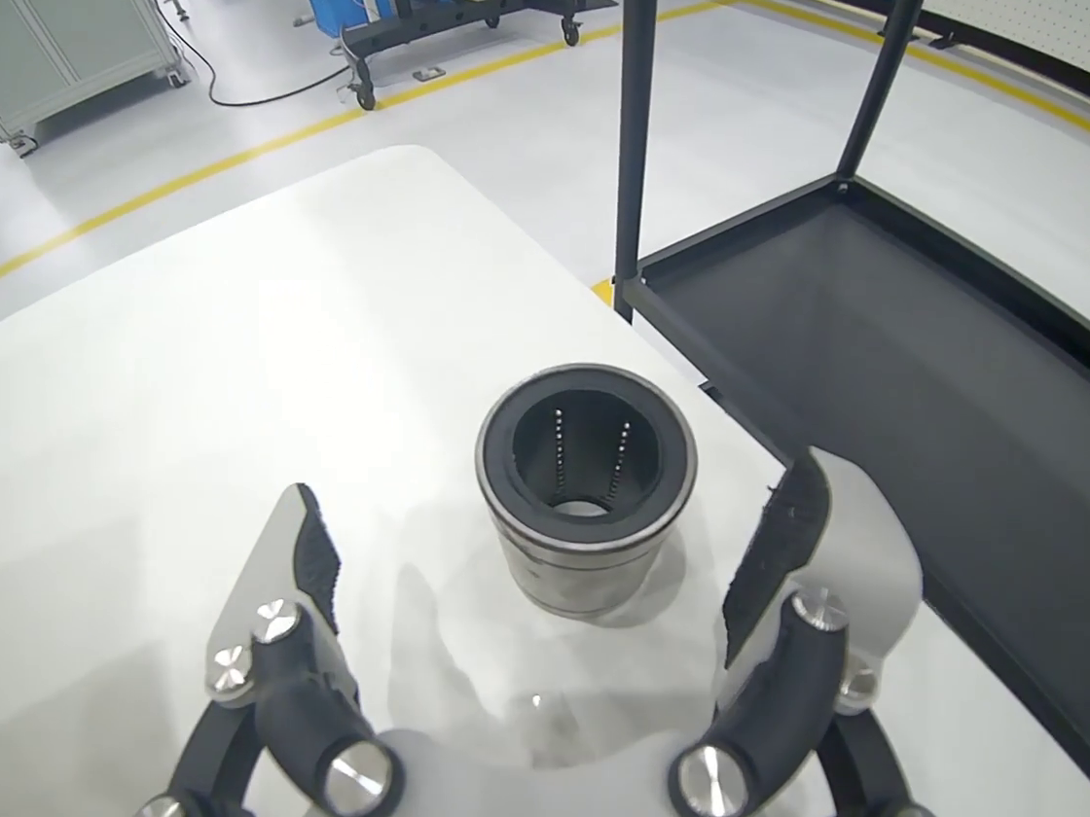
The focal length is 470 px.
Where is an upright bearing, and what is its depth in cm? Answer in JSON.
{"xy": [588, 536], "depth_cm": 9.4}
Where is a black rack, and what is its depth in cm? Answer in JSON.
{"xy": [923, 340], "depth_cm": 45.3}
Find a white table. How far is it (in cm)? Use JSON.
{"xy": [237, 356], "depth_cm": 22.1}
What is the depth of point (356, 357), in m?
0.215
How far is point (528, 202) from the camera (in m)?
1.294
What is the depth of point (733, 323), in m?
0.478
